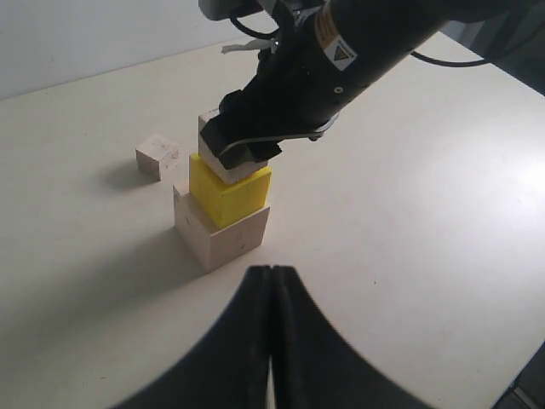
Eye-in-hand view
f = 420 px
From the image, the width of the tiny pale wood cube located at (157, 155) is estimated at 2.1 inches.
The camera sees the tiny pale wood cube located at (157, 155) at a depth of 21.6 inches.
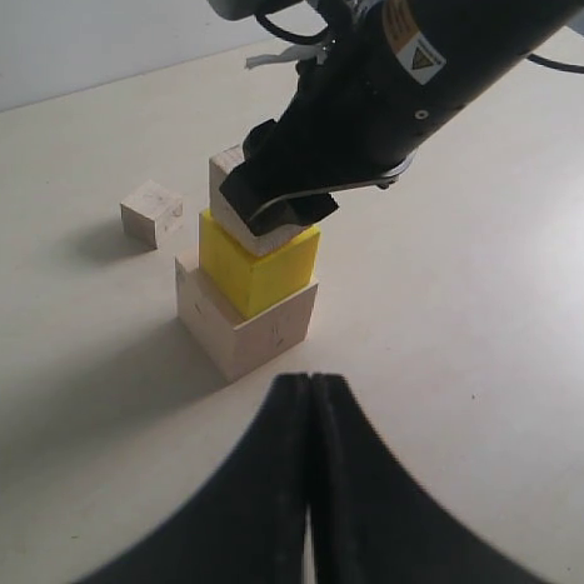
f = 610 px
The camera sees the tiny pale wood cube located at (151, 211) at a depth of 21.6 inches.
